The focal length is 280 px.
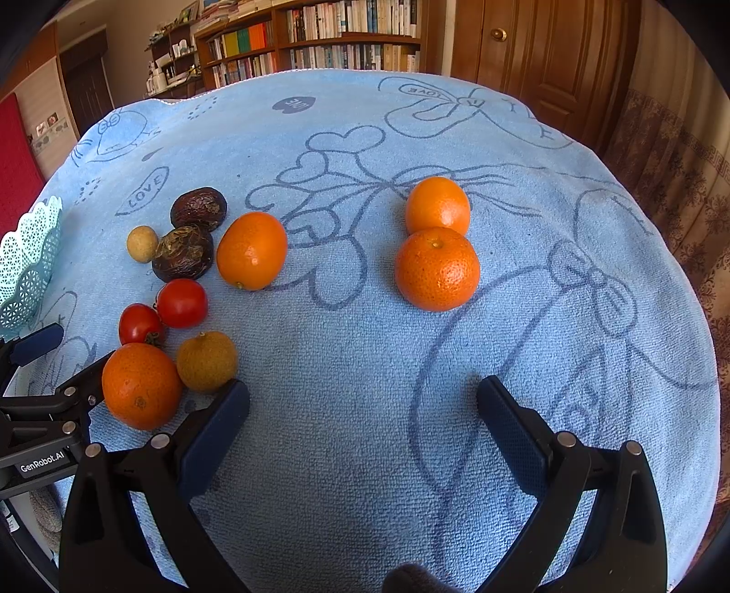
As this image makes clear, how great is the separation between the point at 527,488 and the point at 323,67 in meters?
1.633

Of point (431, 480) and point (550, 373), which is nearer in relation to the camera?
point (431, 480)

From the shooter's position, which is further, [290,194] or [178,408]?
[290,194]

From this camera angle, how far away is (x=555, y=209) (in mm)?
173

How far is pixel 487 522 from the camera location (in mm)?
73

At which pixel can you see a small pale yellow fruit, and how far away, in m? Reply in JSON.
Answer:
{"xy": [142, 243], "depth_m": 0.145}

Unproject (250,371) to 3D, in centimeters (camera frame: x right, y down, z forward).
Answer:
(-4.9, 3.1, 11.5)

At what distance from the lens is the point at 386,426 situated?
0.101 meters

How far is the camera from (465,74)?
3.033 feet

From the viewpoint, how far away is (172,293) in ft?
0.371

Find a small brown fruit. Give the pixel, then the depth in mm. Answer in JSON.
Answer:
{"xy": [206, 361], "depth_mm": 96}

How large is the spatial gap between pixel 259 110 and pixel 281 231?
12.48 inches

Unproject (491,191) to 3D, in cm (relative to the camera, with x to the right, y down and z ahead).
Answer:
(10.0, -8.4, 18.9)

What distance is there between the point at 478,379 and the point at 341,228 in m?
0.112

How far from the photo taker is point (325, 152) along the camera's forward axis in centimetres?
22.0

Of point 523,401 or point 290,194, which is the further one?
point 290,194

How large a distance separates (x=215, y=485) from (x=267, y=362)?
0.060 metres

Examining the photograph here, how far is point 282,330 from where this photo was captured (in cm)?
12.7

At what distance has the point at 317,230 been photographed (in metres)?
0.163
